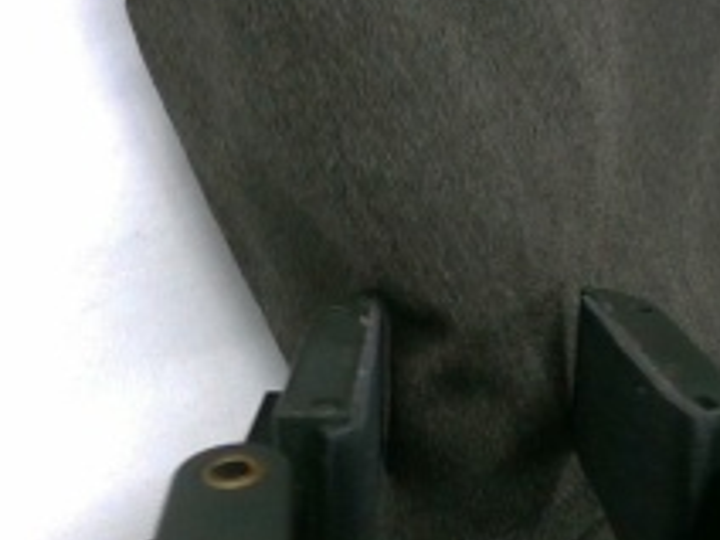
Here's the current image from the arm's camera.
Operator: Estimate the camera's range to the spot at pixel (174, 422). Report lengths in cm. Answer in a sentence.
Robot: The spot at pixel (174, 422) lies at roughly 14.1 cm from the camera.
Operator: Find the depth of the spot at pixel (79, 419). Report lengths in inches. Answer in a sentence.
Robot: The distance from the camera to the spot at pixel (79, 419) is 5.4 in.
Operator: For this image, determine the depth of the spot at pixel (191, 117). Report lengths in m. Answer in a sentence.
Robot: From the lens, the spot at pixel (191, 117) is about 0.124 m away.
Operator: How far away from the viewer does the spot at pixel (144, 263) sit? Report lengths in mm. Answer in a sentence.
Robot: Along the camera's viewing axis, the spot at pixel (144, 263) is 149 mm out.
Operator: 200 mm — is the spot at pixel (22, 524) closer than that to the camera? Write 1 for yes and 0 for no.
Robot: 1
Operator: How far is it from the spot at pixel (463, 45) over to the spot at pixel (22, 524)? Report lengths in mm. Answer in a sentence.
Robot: The spot at pixel (463, 45) and the spot at pixel (22, 524) sit about 107 mm from each other.
